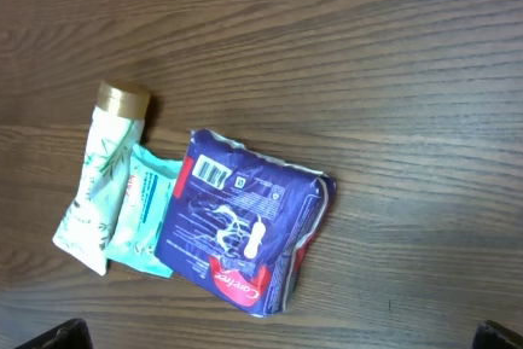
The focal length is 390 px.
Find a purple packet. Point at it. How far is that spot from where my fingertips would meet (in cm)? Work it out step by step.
Where the fingertips would meet: pixel (278, 341), depth ≈ 9.5 cm
Purple packet: pixel (251, 199), depth ≈ 31.5 cm
Forward = object depth − fingertip depth = 31.5 − 9.5 = 22.0 cm
Right of the fingertips ≈ -2.2 cm
Down from the fingertips ≈ -3.3 cm
Distance = √(forward² + right² + down²) = √(22.0² + (-2.2)² + (-3.3)²) = 22.4 cm
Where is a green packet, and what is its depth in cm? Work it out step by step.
Pixel: (131, 248)
Edge pixels: (136, 269), (165, 160)
Size in pixels = √((165 − 136)² + (269 − 160)²) = 113 px
True size ≈ 12.0 cm
Distance = focal length × true size ÷ size in pixels = 390 × 12.0 ÷ 113 = 41.4 cm
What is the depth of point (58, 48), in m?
0.474
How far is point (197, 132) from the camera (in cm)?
34.4
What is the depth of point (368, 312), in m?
0.335
